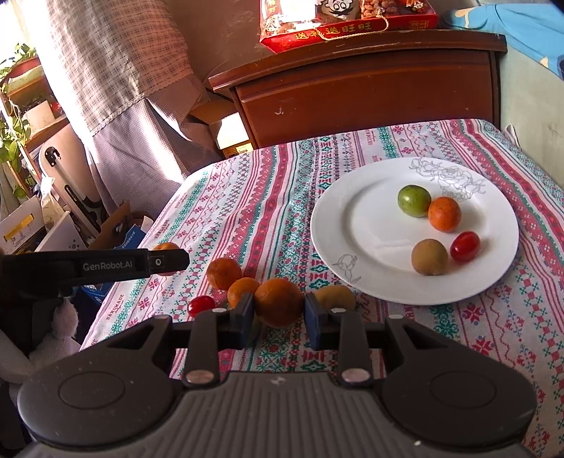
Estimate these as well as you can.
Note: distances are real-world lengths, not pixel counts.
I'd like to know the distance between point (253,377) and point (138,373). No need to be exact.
~3cm
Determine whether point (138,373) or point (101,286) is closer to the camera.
Point (138,373)
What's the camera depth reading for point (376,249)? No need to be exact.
~22cm
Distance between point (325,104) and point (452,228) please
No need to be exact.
~29cm
